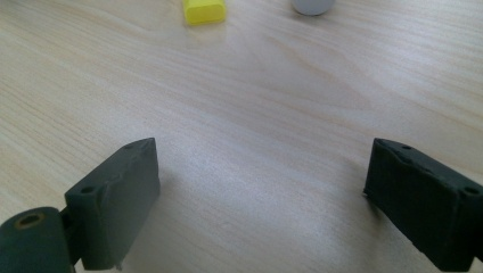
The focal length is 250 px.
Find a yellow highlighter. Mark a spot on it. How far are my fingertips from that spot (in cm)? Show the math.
Where the fingertips would meet: pixel (260, 150), depth ≈ 11.2 cm
Yellow highlighter: pixel (205, 11), depth ≈ 14.1 cm
Ahead = object depth − fingertip depth = 14.1 − 11.2 = 2.9 cm
Right of the fingertips ≈ -2.9 cm
Down from the fingertips ≈ -7.8 cm
Straight-line distance = √(ahead² + right² + down²) = √(2.9² + (-2.9)² + (-7.8)²) = 8.8 cm
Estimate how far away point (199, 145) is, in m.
0.110
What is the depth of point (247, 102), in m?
0.121
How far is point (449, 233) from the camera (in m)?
0.058
